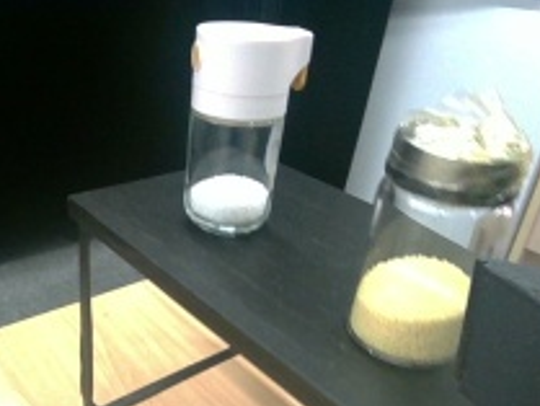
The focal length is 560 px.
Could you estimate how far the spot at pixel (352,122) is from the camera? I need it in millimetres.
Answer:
The spot at pixel (352,122) appears at a camera distance of 1702 mm.
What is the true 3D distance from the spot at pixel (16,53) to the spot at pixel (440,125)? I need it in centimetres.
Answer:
The segment joining the spot at pixel (16,53) and the spot at pixel (440,125) has a length of 110.6 cm.
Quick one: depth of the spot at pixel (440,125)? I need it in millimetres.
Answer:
The spot at pixel (440,125) sits 257 mm from the camera.
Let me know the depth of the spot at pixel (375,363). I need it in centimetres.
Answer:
The spot at pixel (375,363) appears at a camera distance of 27.6 cm.
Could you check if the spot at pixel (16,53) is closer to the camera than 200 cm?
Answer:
yes
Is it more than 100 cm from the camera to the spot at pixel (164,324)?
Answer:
no
